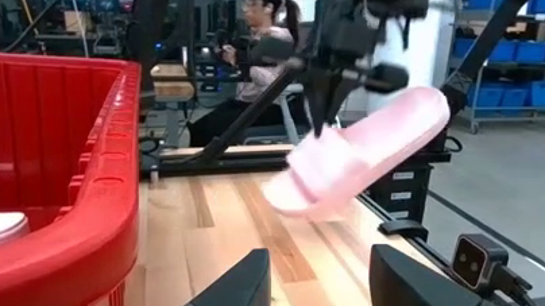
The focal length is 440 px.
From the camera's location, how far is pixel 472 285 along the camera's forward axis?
0.440 meters

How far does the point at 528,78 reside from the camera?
217.90 inches

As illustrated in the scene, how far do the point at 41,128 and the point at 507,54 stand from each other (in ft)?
18.737

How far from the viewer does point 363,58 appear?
0.532m

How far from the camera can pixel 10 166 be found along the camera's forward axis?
0.588 m

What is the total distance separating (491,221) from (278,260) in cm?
293.7

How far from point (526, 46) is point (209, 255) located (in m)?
5.835

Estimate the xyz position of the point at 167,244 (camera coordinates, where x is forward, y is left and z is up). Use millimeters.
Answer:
(539, 130, -114)

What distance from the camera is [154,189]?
0.723 m

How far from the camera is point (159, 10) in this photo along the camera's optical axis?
0.677 metres

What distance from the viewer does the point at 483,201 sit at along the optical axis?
334.1cm

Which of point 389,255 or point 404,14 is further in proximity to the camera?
point 404,14

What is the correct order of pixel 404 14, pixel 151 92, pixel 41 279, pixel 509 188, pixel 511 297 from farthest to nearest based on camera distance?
pixel 509 188 > pixel 151 92 > pixel 404 14 > pixel 511 297 > pixel 41 279

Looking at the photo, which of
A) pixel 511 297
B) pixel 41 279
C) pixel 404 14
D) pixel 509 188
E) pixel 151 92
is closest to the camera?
pixel 41 279

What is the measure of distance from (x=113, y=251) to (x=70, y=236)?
11 mm

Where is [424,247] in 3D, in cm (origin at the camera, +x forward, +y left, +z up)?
(54.6, -19.5, -12.1)

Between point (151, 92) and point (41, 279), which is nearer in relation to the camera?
point (41, 279)

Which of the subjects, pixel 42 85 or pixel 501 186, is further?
pixel 501 186

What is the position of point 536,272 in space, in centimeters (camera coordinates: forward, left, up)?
(237.0, -149.9, -68.0)

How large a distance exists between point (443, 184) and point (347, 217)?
133.51 inches

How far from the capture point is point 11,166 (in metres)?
0.588

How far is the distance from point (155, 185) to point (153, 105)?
13.7cm

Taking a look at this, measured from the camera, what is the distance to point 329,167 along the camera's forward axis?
550mm
